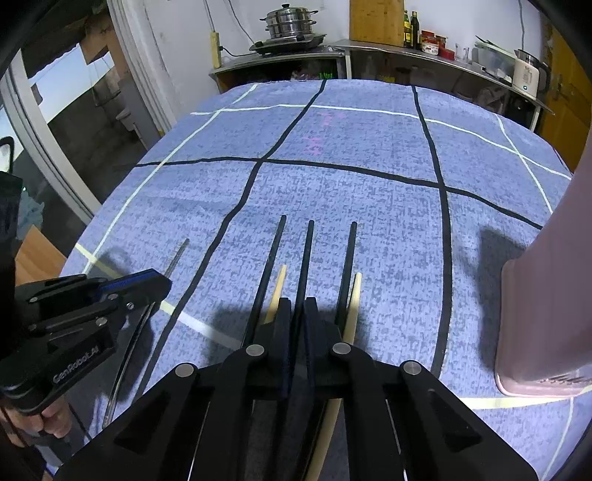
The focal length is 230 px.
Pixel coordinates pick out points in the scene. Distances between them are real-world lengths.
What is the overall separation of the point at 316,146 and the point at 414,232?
0.131 m

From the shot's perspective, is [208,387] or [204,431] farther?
[208,387]

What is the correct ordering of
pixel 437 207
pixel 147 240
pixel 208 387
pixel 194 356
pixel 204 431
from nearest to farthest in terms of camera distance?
pixel 204 431 → pixel 208 387 → pixel 194 356 → pixel 437 207 → pixel 147 240

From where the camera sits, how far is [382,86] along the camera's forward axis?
304 mm

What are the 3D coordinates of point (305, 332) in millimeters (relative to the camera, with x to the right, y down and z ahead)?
(5, 36, 95)

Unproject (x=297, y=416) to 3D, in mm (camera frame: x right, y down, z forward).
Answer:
(2, 85, 93)

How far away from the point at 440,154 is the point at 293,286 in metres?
0.195

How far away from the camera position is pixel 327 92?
1.008 ft

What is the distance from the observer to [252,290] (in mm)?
138

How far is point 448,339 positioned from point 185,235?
0.664 feet

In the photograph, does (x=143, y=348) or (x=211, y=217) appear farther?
(x=211, y=217)

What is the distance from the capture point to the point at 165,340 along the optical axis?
0.126m

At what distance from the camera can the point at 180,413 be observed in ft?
0.148

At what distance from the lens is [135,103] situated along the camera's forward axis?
1.151 m

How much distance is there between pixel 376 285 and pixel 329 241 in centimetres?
4.3

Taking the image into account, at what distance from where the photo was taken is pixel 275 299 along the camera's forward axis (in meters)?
0.133

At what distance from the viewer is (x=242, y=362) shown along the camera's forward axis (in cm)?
7.1

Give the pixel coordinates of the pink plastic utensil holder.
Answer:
(547,296)
